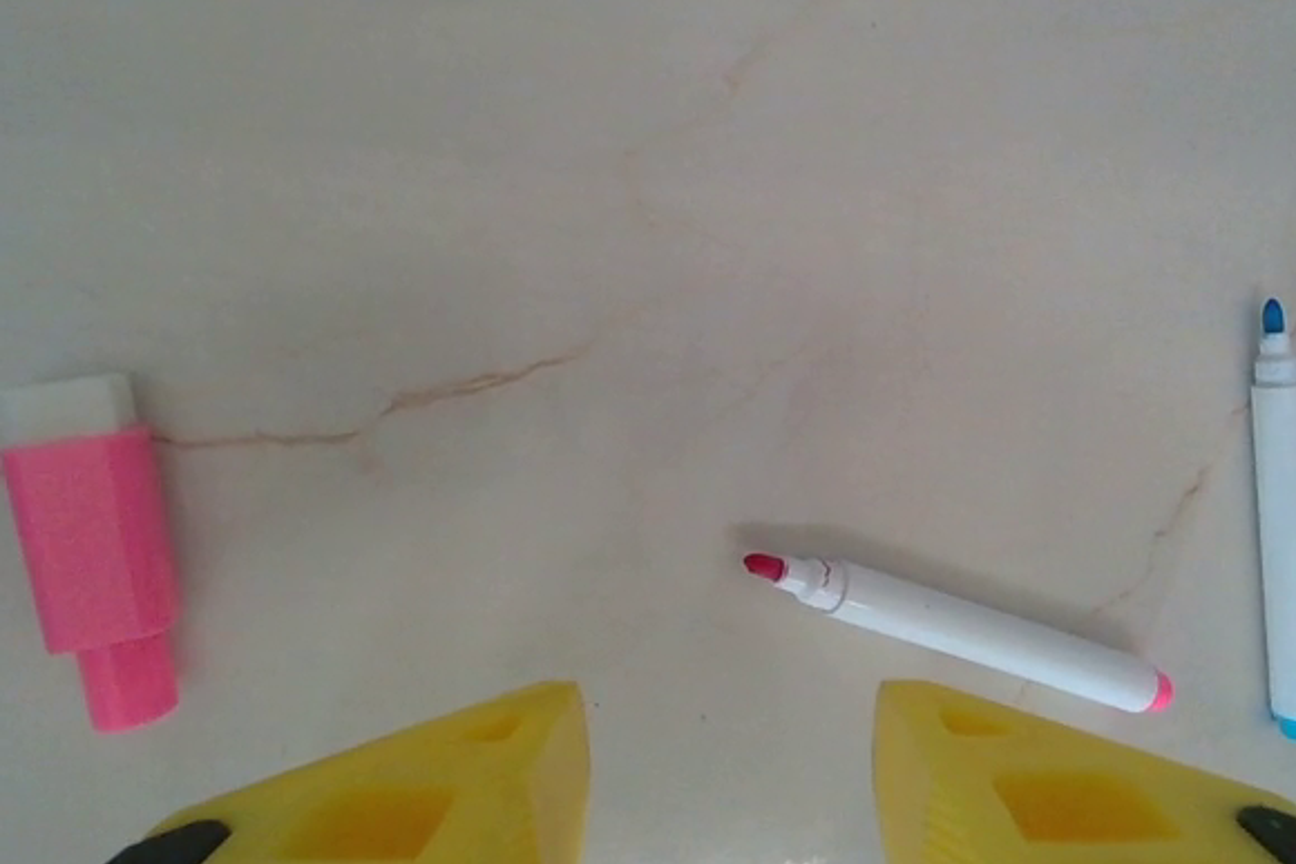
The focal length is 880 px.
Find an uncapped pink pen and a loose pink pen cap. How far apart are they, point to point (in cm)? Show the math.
Uncapped pink pen: at (961, 630), depth ≈ 15.1 cm
Loose pink pen cap: at (97, 545), depth ≈ 9.8 cm
Offset in the image plane ≈ 11.5 cm
Depth offset = 15.1 − 9.8 = 5.3 cm
Distance = √(offset in the image plane² + depth offset²) = √(11.5² + 5.3²) = 12.7 cm
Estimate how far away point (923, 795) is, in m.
0.073
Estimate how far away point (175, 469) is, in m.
0.110
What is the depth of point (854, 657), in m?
0.145
